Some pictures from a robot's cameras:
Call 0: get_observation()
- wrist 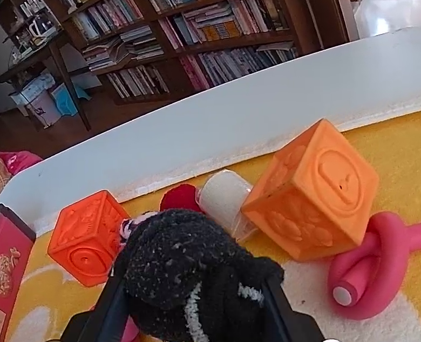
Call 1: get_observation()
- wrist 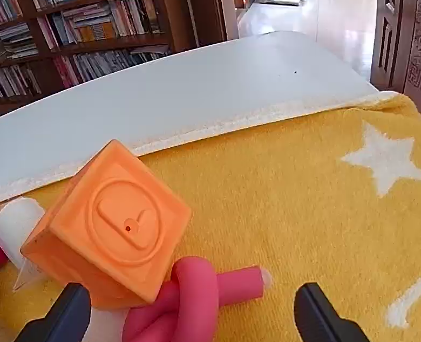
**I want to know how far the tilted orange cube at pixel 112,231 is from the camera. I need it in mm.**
129 mm

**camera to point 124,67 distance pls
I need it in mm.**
1607 mm

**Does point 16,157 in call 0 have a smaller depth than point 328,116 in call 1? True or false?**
False

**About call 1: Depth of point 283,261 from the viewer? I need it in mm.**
164 mm

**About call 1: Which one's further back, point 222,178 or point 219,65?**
Point 219,65

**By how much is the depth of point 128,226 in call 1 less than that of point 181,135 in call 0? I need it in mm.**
261 mm

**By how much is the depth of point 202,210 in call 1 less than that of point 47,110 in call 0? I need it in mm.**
2753 mm

